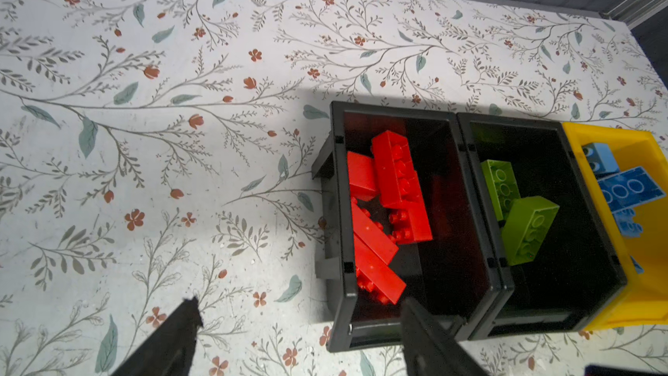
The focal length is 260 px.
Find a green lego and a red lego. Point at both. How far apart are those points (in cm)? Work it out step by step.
Green lego: at (534, 211), depth ≈ 24.1 cm
Red lego: at (363, 187), depth ≈ 24.6 cm
Difference in the image plane ≈ 15.8 cm
Depth difference = 24.6 - 24.1 = 0.5 cm
Total distance = sqrt(difference in the image plane^2 + depth difference^2) = sqrt(15.8^2 + 0.5^2) = 15.8 cm
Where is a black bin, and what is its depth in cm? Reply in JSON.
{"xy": [449, 271], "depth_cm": 22.8}
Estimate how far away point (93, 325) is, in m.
0.201
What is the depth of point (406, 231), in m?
0.242
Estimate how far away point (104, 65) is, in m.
0.276
